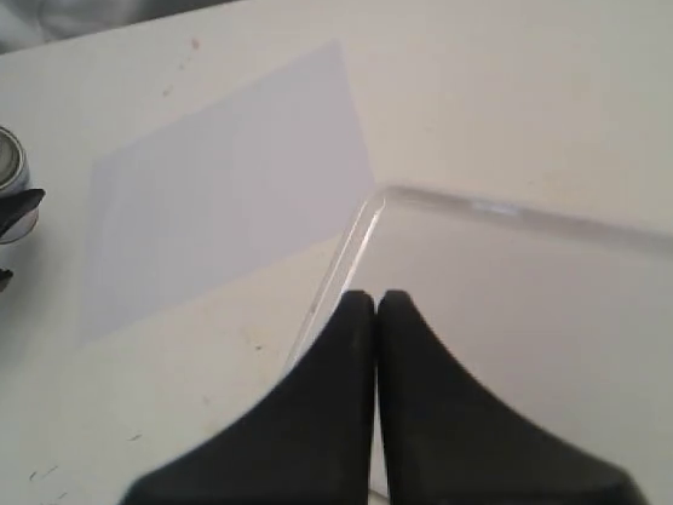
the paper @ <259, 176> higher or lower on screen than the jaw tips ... higher
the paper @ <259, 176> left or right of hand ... left
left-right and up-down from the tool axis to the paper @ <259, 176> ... 8.7 centimetres to the left, 8.1 centimetres down
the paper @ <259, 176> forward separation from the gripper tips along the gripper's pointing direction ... 37.9 centimetres
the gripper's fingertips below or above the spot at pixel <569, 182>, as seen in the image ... below
